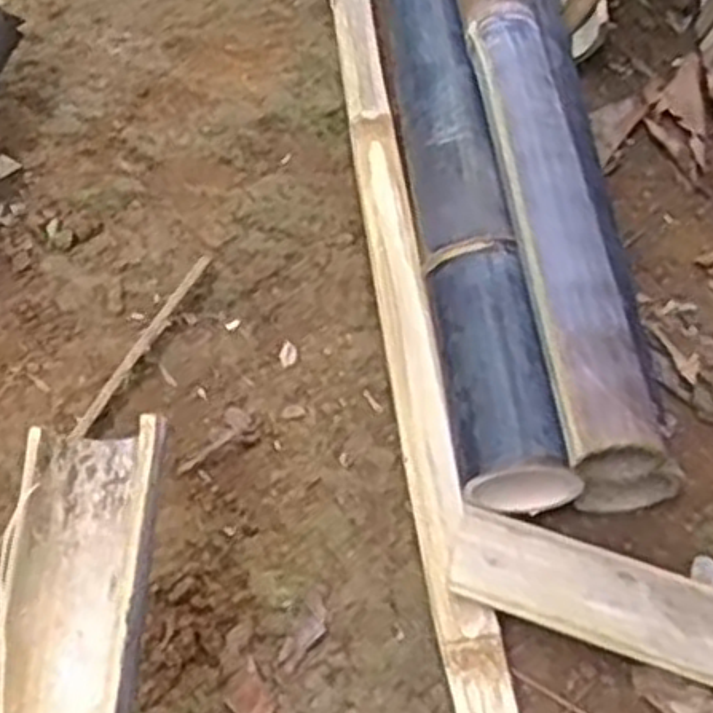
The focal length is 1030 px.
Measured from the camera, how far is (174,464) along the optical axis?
0.742 metres

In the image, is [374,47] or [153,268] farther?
[374,47]

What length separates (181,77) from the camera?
93.2 cm

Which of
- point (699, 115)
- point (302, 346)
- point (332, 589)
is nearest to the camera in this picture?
point (332, 589)

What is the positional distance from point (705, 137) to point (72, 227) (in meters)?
0.575

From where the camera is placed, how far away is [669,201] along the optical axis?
3.009ft

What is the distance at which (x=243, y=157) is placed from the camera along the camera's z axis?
34.77 inches

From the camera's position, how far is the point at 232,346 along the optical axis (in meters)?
0.794

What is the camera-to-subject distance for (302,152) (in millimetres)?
891

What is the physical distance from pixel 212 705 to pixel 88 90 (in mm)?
545

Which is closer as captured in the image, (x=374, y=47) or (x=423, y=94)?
(x=423, y=94)

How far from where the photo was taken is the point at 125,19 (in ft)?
3.191

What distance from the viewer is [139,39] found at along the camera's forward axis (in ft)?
3.135

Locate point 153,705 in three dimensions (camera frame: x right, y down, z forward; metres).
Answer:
(-0.127, 0.216, 0.665)

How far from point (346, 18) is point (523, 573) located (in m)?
0.549

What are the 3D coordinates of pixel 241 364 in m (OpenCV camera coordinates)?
(-0.088, 0.005, 0.790)

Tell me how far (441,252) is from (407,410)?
12.0 cm

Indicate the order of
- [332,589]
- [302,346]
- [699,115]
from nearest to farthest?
[332,589] → [302,346] → [699,115]

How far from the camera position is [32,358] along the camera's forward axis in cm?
76.8

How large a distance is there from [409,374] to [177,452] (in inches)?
7.08

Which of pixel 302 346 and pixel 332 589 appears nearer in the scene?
pixel 332 589

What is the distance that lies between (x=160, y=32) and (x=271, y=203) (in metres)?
0.244

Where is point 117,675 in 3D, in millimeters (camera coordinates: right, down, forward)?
(-112, 147, 493)
